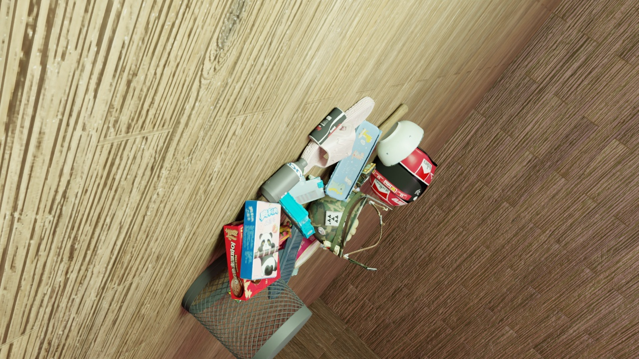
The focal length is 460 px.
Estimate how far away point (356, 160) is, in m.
1.138
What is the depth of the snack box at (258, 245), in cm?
92.2
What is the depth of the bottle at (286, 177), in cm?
91.8
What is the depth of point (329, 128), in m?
0.900
